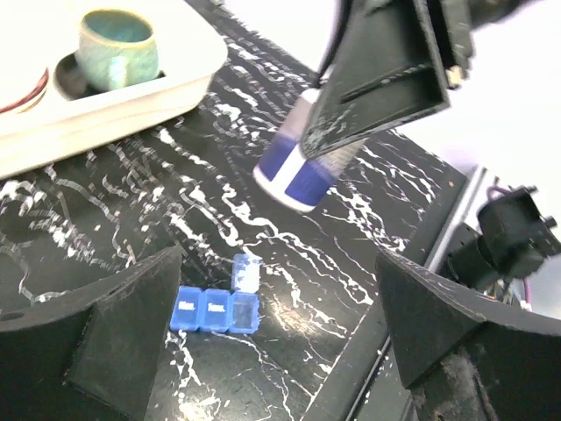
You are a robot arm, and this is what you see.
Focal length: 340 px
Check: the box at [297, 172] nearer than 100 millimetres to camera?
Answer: No.
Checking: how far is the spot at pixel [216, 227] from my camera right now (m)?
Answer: Close to 0.416 metres.
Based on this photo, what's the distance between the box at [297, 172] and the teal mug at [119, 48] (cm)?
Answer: About 34.7 centimetres.
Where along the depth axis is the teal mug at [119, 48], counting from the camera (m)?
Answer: 0.419 metres from the camera.
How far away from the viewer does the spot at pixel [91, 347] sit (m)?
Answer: Depth: 0.080 metres.
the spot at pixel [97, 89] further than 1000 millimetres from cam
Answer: No.
